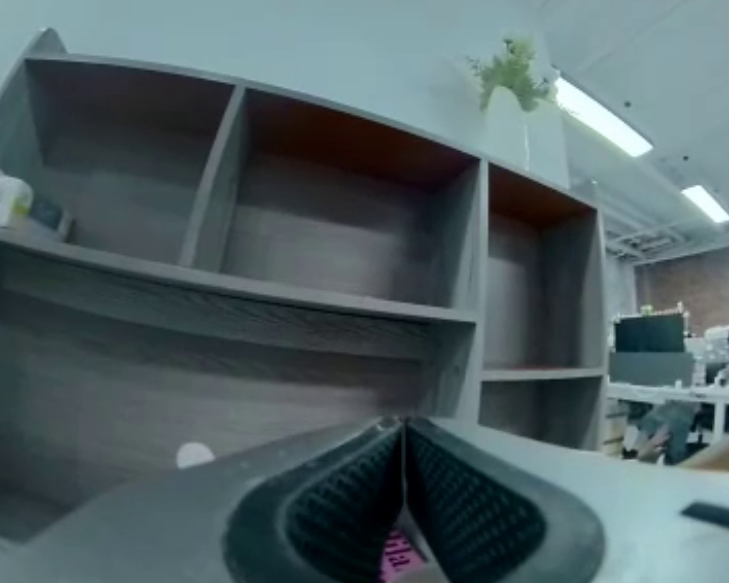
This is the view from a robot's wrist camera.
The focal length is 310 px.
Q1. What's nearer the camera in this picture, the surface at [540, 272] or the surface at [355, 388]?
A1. The surface at [355, 388] is nearer.

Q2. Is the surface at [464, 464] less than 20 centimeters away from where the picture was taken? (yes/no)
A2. yes

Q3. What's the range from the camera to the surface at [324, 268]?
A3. Approximately 43.1 centimeters.

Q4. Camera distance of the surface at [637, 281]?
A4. About 406.4 centimeters from the camera.

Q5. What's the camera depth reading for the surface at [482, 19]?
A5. The depth is 60.1 centimeters.

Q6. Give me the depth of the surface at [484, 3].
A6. Around 61.9 centimeters.

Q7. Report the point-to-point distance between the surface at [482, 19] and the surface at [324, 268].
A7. Just about 78.9 centimeters.

